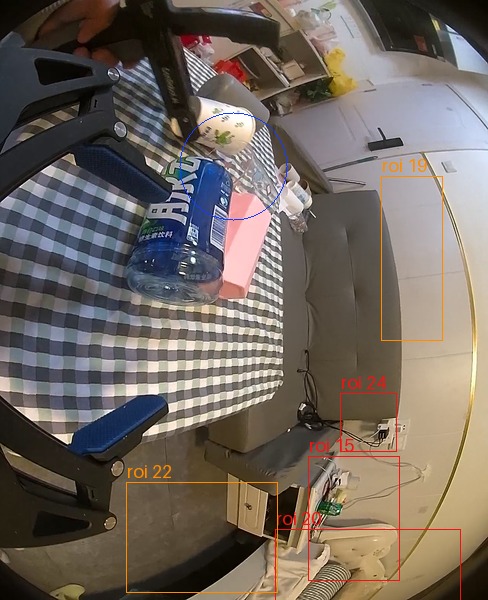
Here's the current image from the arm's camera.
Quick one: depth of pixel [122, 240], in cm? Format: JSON {"result_cm": 16}
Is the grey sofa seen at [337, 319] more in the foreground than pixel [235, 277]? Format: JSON {"result": false}
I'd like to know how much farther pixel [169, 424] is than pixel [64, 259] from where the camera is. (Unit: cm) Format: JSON {"result_cm": 6}
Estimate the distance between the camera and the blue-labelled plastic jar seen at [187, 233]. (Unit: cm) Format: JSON {"result_cm": 13}
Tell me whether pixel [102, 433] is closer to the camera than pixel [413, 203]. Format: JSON {"result": true}
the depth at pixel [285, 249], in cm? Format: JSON {"result_cm": 90}
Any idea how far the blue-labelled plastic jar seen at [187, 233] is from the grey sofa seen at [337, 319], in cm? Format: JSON {"result_cm": 98}
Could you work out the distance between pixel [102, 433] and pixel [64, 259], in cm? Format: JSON {"result_cm": 12}
